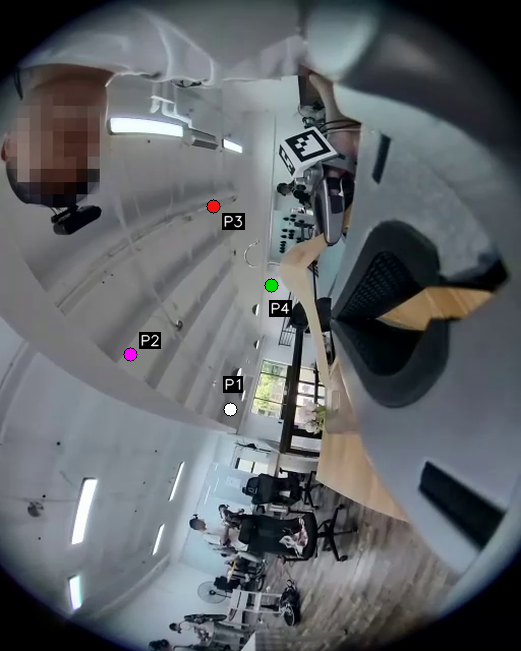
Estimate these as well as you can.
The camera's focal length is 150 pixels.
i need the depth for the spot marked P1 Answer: approx. 6.00 meters
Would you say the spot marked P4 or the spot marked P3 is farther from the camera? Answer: the spot marked P4
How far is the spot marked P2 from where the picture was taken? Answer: approx. 2.29 meters
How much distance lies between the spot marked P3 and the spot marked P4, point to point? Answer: approx. 3.34 meters
